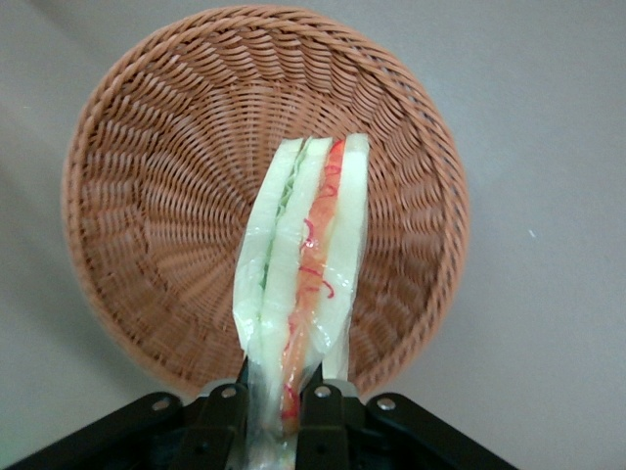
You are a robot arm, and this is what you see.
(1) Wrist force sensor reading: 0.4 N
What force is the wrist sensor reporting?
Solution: 0.4 N
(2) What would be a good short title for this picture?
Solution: Gripper at work from above
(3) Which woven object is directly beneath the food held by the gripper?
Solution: Basket
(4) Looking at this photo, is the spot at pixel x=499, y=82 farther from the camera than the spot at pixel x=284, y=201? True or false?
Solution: true
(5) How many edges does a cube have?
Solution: 12 edges
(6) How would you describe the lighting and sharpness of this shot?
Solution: The lighting is soft and a bit dim, and the image looks slightly soft and grainy.
